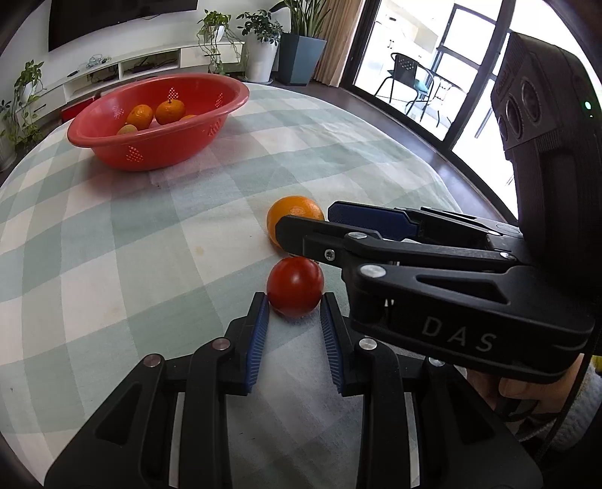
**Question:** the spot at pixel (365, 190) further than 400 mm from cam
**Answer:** No

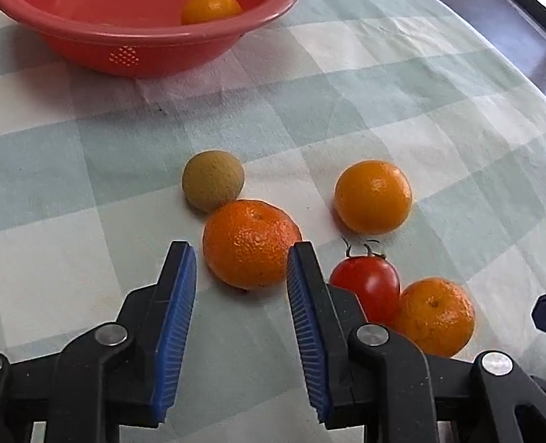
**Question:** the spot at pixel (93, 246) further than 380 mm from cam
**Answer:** No

